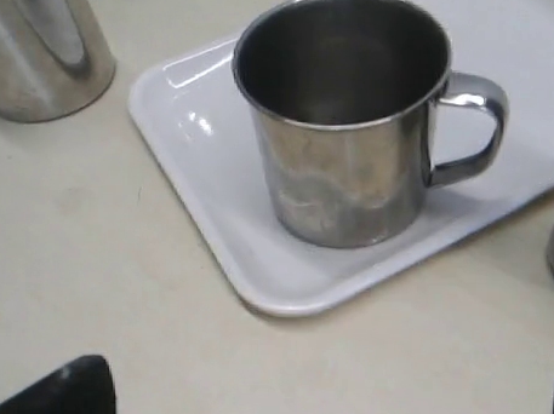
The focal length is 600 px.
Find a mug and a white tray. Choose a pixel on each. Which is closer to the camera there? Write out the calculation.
Mug: pixel (344, 76), depth ~ 27.2 cm
White tray: pixel (541, 42), depth ~ 36.0 cm
Compare the depths: 27.2 < 36.0
Answer: mug
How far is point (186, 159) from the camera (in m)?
0.32
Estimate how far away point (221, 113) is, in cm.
34.3
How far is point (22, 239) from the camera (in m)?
0.30
